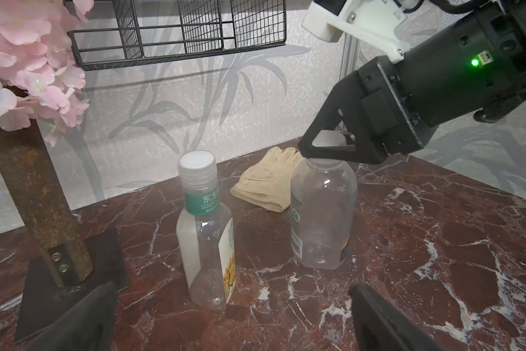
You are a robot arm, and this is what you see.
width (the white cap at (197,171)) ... 40mm
